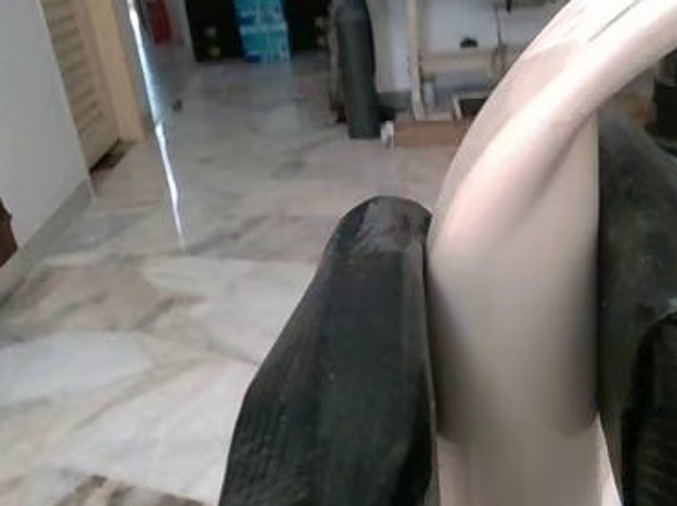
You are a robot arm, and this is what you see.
Query: the depth at the spot at pixel (527, 322)? In mm, please.
Result: ~73 mm.
Query: Give an estimate of the distance between the spot at pixel (467, 391) and the spot at pixel (511, 475). In mm, please.
Result: ~12 mm.
Query: What is the direct line distance between the spot at pixel (624, 265) and the spot at pixel (500, 466)? In mm, please.
Result: ~29 mm.
Query: What is the depth value of the spot at pixel (562, 214)? In mm, please.
Result: ~69 mm.
Query: How much distance lies between the spot at pixel (579, 316) and the spot at pixel (527, 322), point to point? In mm, please.
Result: ~5 mm.
Query: Work out how far the spot at pixel (467, 391) is from the camera's viewpoint. In mm, please.
Result: ~80 mm.
Query: Depth to the spot at pixel (579, 316), please. In mm, please.
Result: ~73 mm.
